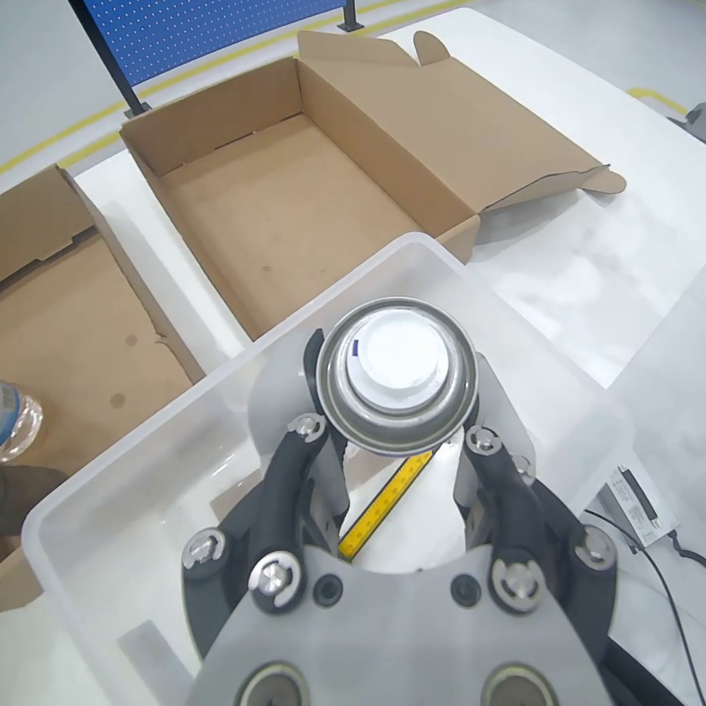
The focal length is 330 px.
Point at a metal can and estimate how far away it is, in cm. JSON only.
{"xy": [398, 367], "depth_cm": 9.1}
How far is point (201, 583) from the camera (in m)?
0.065
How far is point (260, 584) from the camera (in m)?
0.058
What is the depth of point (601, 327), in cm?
32.4
